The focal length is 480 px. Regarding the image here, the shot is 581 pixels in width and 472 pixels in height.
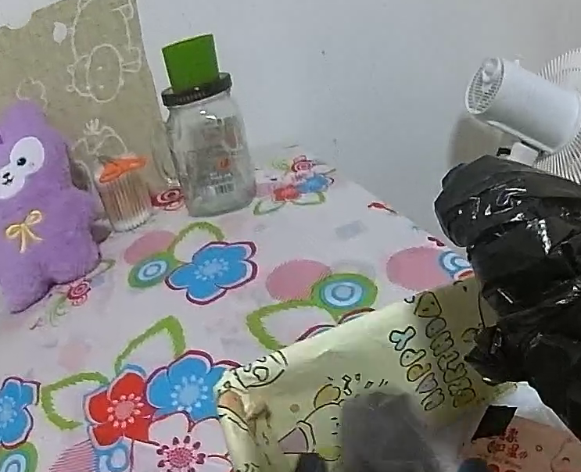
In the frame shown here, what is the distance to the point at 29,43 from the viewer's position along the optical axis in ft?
1.585

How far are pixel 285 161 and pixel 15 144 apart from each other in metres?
0.335

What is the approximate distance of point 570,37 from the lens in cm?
77.0

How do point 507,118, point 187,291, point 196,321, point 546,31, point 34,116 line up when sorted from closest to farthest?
point 196,321 → point 187,291 → point 34,116 → point 507,118 → point 546,31

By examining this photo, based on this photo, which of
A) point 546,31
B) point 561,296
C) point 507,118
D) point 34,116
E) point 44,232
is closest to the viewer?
point 561,296

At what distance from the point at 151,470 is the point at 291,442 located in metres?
0.121

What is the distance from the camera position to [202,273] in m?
0.428

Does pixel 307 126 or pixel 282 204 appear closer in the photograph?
pixel 282 204

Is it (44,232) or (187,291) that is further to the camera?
(44,232)

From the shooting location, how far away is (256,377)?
0.171 metres

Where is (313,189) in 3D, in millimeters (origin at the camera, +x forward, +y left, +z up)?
(529, -25, 51)

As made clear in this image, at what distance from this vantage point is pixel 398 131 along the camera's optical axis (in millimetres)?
742

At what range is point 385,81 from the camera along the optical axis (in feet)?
2.280

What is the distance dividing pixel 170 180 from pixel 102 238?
0.126m

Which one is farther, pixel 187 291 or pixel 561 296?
pixel 187 291

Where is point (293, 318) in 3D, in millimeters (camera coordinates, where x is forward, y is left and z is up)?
(348, -2, -60)

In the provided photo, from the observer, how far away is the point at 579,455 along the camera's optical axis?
170mm

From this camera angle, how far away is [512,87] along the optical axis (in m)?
0.577

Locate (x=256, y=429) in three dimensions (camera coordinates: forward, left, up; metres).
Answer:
(0.165, 0.014, -0.069)

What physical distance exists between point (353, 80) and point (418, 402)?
0.563m

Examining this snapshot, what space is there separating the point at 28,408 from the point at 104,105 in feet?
1.215

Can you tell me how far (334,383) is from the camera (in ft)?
0.603

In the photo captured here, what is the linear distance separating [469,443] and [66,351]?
0.330m
